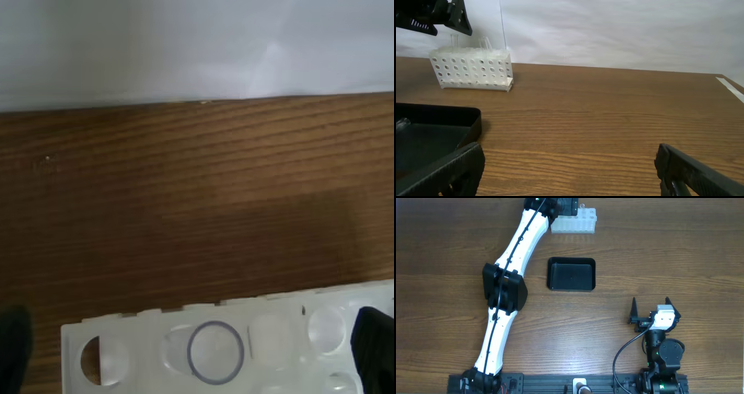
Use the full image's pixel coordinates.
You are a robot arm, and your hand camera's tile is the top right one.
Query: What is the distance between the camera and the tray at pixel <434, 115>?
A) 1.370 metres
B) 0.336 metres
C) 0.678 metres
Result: B) 0.336 metres
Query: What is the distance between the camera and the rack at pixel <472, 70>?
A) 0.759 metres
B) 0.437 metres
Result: B) 0.437 metres
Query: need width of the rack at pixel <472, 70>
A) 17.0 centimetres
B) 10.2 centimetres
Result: B) 10.2 centimetres
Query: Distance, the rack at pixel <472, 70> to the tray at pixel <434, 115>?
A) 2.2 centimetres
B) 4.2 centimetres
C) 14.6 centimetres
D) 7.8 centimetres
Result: C) 14.6 centimetres
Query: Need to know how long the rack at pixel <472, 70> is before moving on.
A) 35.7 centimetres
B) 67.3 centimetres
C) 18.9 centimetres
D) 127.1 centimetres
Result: C) 18.9 centimetres
